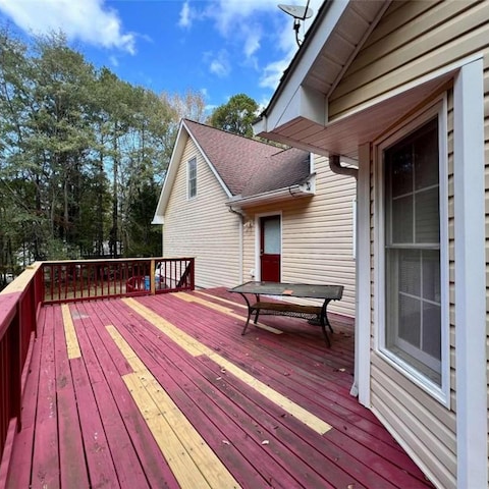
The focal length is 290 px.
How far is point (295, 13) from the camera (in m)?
2.596
